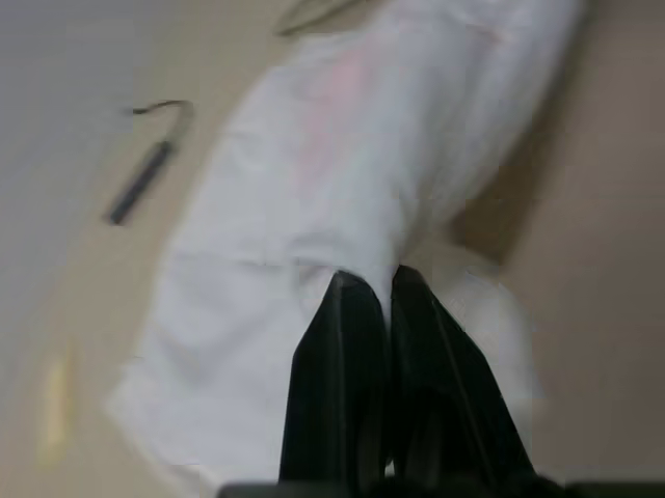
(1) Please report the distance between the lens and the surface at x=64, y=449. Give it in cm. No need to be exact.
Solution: Around 38 centimeters
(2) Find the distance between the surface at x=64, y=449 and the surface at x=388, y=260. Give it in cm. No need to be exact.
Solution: Around 44 centimeters
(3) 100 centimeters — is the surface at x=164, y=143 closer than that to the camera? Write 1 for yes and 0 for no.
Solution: 1
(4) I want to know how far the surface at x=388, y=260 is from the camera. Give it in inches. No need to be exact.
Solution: Around 3 inches
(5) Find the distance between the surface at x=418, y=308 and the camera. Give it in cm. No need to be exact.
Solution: Around 7 centimeters
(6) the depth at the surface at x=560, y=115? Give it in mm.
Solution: Around 203 millimeters
